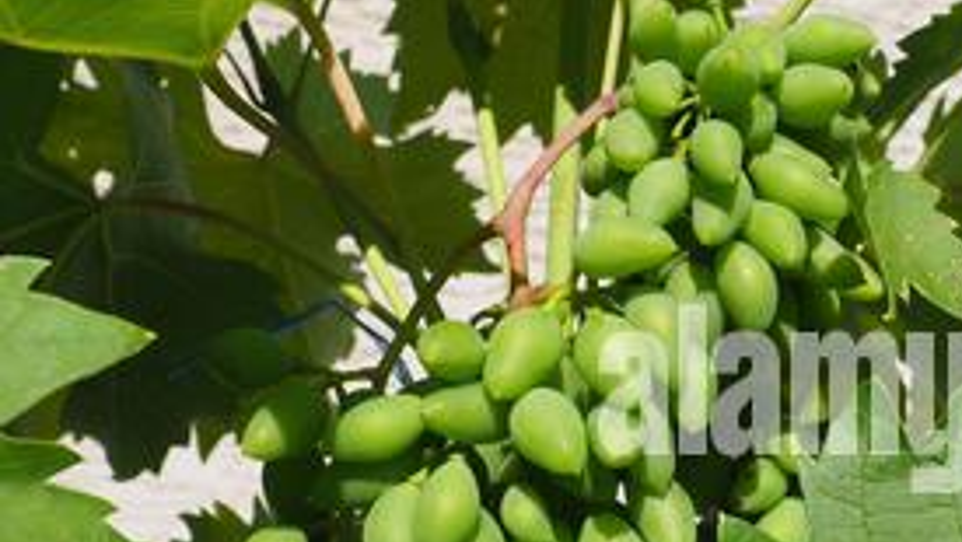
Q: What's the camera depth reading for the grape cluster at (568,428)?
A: 0.576 metres
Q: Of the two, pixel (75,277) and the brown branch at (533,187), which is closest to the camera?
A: the brown branch at (533,187)
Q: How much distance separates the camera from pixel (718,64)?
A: 0.600 metres
